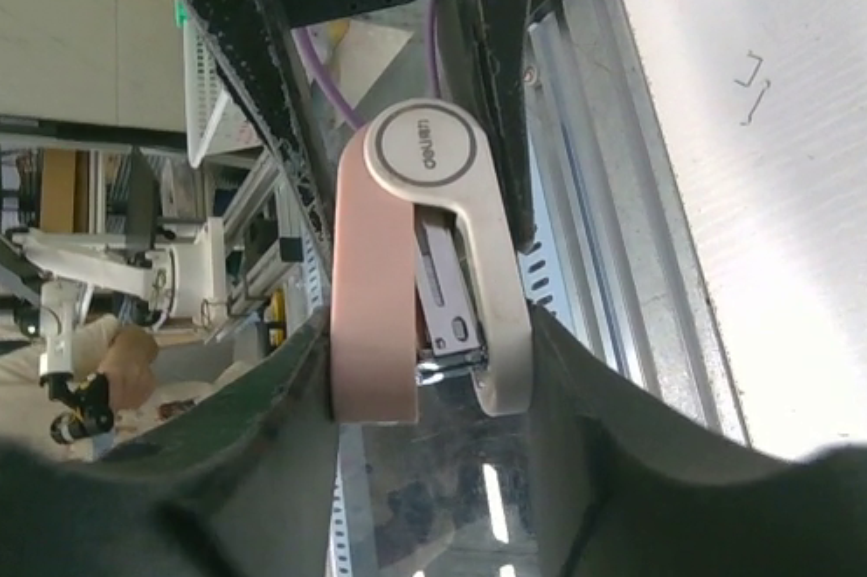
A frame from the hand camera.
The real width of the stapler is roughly 34 mm.
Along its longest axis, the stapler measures 58 mm.
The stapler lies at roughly 129 mm from the camera.
